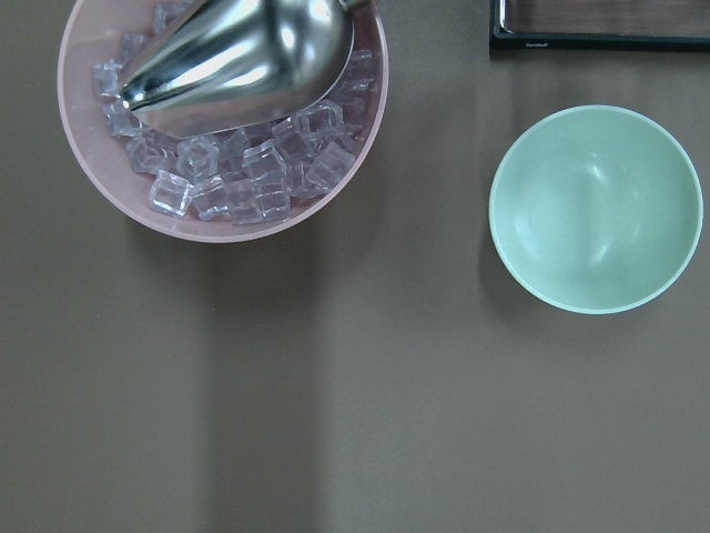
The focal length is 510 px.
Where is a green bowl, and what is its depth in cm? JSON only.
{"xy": [595, 213], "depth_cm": 38.2}
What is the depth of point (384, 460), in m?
0.393
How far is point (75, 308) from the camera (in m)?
0.406
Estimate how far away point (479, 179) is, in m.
0.393
